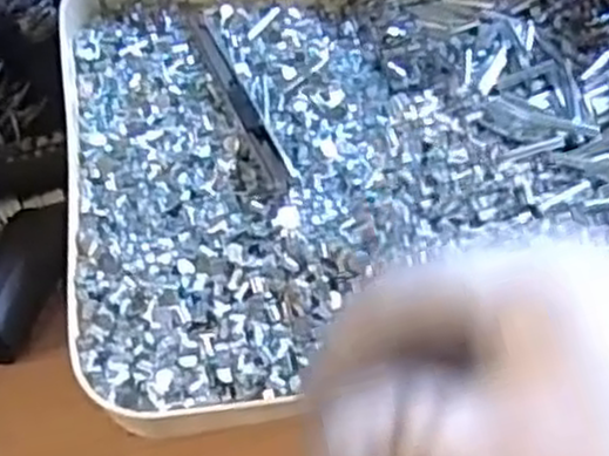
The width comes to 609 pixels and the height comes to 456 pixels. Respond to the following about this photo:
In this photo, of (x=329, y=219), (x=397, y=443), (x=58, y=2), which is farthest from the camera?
(x=58, y=2)

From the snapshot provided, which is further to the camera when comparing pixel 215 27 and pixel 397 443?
pixel 215 27

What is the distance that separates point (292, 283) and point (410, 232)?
0.052 m

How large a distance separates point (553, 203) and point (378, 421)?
16.8cm

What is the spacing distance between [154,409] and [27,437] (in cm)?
7.9

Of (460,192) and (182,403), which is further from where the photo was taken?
(460,192)

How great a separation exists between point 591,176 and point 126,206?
19.2cm

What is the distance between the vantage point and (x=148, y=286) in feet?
1.109

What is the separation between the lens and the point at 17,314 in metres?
0.367

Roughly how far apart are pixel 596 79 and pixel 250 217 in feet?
0.578

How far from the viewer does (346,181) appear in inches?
14.66

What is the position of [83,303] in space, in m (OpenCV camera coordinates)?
(-0.082, 0.028, 0.336)

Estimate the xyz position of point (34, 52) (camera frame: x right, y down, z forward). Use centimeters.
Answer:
(-12.5, -8.2, 41.2)

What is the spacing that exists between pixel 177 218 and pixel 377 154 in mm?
90

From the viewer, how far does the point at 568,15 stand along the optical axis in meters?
0.443

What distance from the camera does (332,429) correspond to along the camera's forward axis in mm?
231

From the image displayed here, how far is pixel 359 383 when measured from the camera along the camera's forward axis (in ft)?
0.768

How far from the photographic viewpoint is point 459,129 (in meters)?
0.396

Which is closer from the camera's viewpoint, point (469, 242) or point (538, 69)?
point (469, 242)

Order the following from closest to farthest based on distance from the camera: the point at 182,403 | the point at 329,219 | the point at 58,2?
the point at 182,403 < the point at 329,219 < the point at 58,2

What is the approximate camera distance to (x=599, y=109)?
15.79 inches

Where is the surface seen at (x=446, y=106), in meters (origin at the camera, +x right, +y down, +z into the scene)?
(0.063, -0.055, 0.406)

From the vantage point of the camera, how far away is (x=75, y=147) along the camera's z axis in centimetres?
37.5
